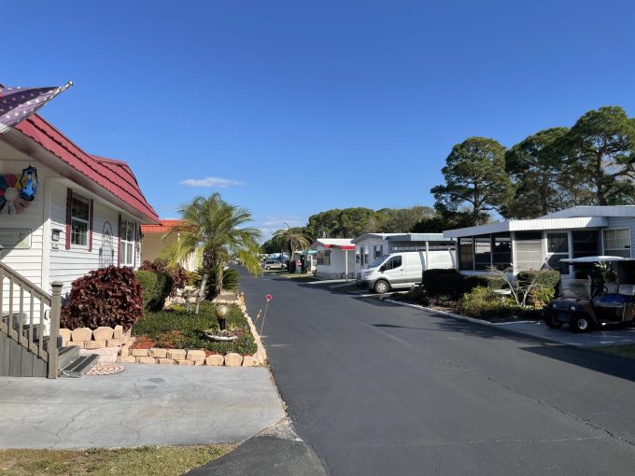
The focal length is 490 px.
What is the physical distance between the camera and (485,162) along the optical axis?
138ft

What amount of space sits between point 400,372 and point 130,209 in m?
8.29

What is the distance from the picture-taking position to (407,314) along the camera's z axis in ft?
55.2

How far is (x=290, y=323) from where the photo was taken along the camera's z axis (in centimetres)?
1417

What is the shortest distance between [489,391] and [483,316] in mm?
8812

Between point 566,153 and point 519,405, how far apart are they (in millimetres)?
31277

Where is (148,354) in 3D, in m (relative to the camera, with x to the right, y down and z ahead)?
(-2.85, 1.97, 8.27)

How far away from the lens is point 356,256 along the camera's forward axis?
36.7 metres

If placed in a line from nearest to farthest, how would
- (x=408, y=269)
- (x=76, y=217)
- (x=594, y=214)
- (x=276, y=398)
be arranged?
(x=276, y=398) < (x=76, y=217) < (x=594, y=214) < (x=408, y=269)

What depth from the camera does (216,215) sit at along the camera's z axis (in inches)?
541

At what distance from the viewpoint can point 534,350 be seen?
10.0 meters

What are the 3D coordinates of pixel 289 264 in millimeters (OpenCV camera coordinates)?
(-3480, 3252, 59688)

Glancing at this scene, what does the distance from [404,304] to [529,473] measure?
1611cm

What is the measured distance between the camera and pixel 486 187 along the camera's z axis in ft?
138

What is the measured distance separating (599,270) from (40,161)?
14.1 meters

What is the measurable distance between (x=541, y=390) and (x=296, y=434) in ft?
12.3

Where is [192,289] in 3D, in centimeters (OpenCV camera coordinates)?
(-479, 199, 1877)

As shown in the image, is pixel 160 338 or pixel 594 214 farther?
pixel 594 214

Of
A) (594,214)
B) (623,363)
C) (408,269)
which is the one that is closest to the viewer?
(623,363)

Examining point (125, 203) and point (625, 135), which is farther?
point (625, 135)

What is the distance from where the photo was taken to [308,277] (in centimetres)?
4475

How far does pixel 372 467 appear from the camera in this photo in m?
4.32
